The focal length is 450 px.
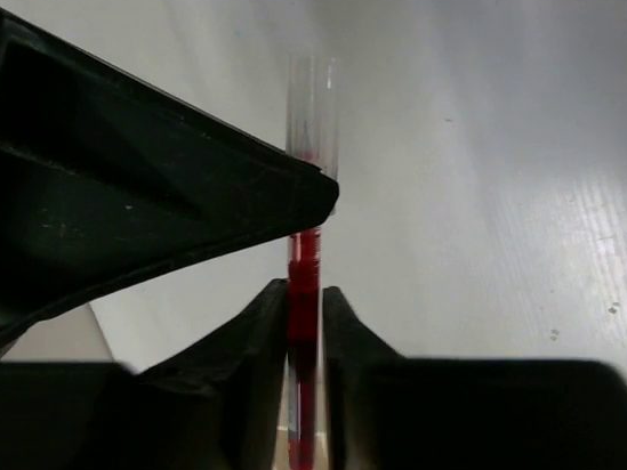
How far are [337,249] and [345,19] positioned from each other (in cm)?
17.8

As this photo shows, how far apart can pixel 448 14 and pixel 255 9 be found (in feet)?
0.520

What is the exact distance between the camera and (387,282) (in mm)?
367

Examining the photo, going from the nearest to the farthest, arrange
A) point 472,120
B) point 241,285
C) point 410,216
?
1. point 472,120
2. point 410,216
3. point 241,285

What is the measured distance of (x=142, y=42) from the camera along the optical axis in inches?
17.45

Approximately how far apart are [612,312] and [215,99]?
13.99 inches

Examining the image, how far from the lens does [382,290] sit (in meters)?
0.372

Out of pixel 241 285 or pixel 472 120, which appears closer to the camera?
pixel 472 120

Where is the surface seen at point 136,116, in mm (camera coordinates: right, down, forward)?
(-41, -28, 106)

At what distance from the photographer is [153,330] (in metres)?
0.590

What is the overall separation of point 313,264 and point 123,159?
0.185 ft

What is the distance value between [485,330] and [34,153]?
31.1 cm

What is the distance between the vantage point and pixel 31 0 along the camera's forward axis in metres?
0.523

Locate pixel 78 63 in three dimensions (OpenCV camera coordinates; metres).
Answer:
(-0.051, -0.037, 0.097)

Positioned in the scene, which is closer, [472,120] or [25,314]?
[25,314]

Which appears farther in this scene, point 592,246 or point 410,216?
point 410,216

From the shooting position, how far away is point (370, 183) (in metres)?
0.349

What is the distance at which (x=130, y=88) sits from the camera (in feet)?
0.335

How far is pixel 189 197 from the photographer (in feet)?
0.371

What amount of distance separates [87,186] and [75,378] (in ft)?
0.279

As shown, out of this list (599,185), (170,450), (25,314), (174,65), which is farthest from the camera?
(174,65)

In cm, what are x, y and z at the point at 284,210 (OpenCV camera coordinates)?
(-0.7, -0.6, 11.8)

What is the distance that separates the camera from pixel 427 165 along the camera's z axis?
0.319 m
